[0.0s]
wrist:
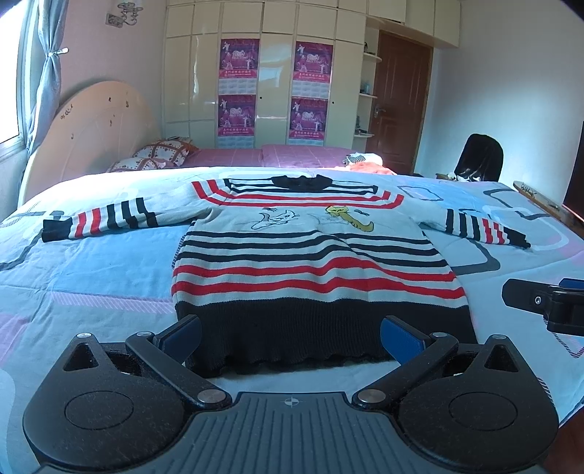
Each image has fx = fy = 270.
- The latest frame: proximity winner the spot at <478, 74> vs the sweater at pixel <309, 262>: the sweater at pixel <309, 262>
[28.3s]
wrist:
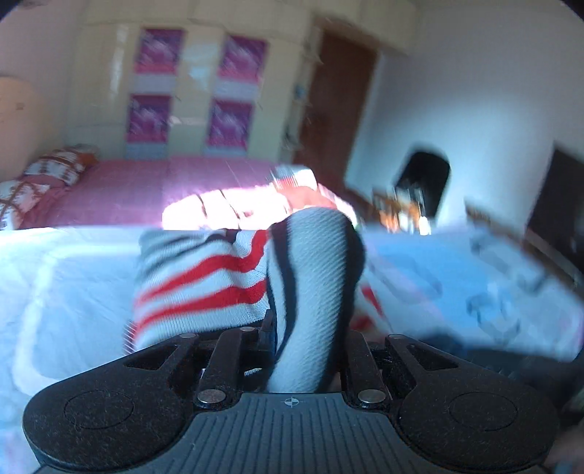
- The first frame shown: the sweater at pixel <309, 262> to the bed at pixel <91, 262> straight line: 351 millimetres
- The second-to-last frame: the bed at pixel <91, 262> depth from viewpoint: 356 millimetres
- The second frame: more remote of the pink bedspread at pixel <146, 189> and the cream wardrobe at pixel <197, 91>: the cream wardrobe
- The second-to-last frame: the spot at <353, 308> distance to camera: 313 millimetres
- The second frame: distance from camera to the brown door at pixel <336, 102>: 2939 millimetres
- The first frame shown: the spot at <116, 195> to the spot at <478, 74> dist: 3551 millimetres
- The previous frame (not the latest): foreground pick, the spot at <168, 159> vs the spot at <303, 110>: the spot at <168, 159>
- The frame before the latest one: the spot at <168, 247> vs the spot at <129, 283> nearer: the spot at <129, 283>
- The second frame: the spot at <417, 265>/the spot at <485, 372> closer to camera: the spot at <485, 372>
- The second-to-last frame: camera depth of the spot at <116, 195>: 575 millimetres
